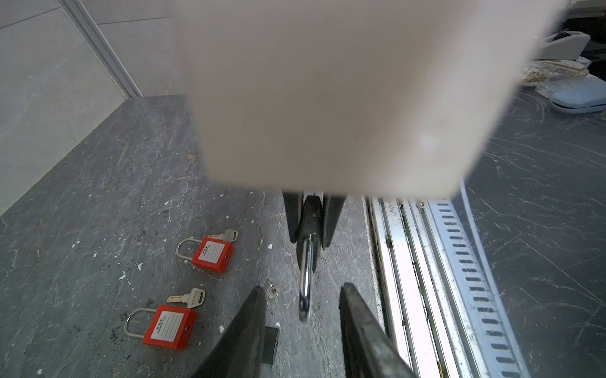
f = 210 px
Suppose the left side of the image were blacked out. Would the small key at x=194, y=298 be hidden?
yes

Suppose the lens faces south horizontally: is the small key at x=194, y=298 more to the east or west of the image centre?
east

